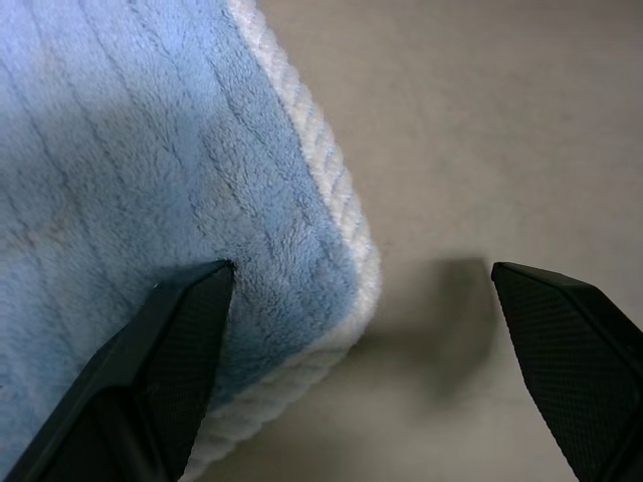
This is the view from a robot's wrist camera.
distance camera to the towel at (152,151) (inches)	4
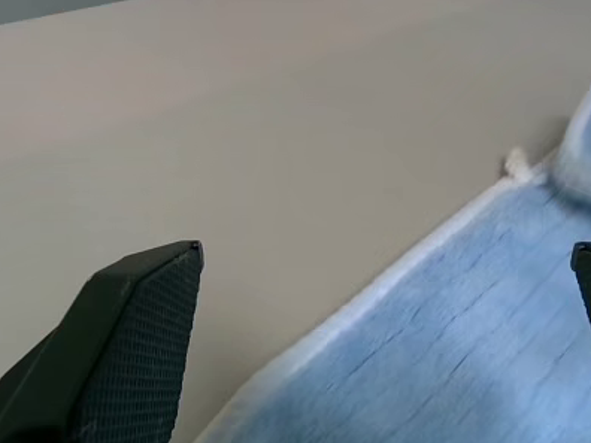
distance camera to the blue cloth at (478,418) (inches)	7
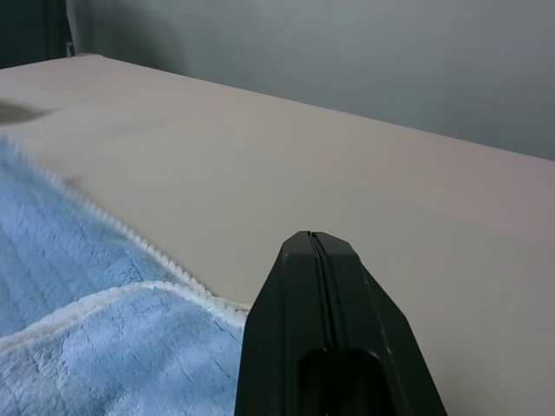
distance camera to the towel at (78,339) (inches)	6
